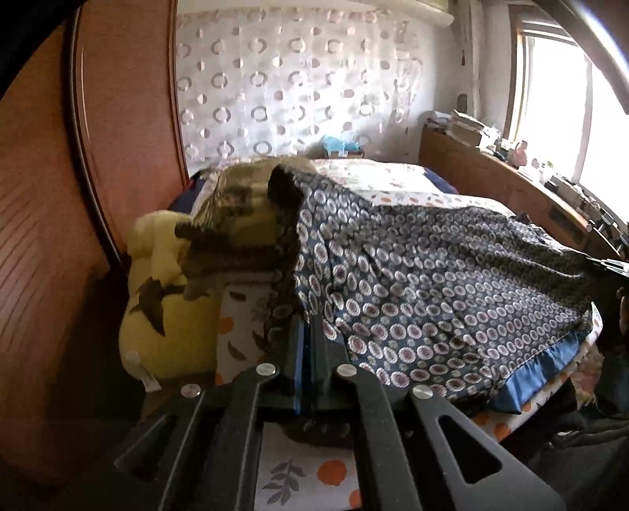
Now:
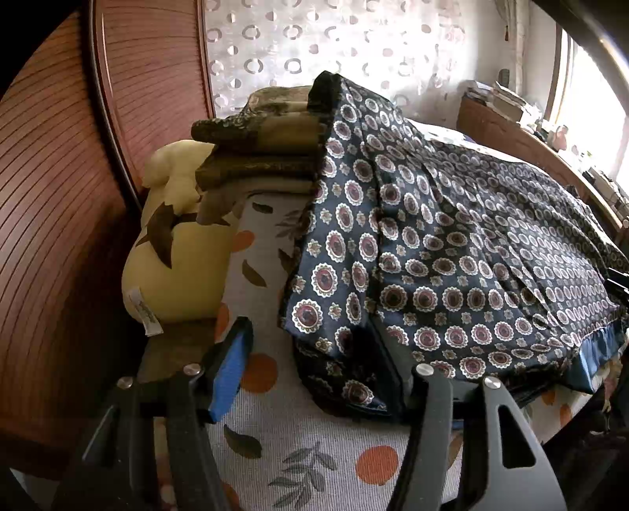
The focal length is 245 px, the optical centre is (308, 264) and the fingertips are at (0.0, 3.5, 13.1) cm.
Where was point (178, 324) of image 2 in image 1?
[173, 381]
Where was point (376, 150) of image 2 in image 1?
[327, 238]
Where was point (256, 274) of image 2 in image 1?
[238, 351]
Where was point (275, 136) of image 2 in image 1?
[242, 236]
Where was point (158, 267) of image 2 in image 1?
[153, 335]
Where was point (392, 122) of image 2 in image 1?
[338, 207]
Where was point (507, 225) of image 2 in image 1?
[444, 281]
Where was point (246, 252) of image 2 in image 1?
[229, 334]
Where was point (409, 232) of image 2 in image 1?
[351, 303]
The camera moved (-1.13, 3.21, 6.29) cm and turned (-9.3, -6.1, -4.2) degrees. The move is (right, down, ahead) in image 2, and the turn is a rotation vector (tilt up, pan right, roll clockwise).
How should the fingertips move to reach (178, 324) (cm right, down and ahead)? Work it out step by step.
In image 1: (173, 381)
Lens distortion: too large to triangulate
Depth ≈ 28.5 cm
Right of the camera ≈ -17.3 cm
Down from the camera ≈ 8.0 cm
Offset = (right, down, depth) − fingertips = (-17.3, 8.0, 28.5) − (0.0, 3.5, 13.1) = (-17.3, 4.5, 15.4) cm
Between the fingers? no
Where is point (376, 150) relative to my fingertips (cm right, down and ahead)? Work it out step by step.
In image 1: (327, 238)
Lens distortion: too large to triangulate
Depth ≈ 15.9 cm
Right of the camera ≈ 4.9 cm
Down from the camera ≈ -8.3 cm
Offset = (right, down, depth) − fingertips = (4.9, -8.3, 15.9) − (0.0, 3.5, 13.1) = (4.9, -11.8, 2.8) cm
Between the fingers? no
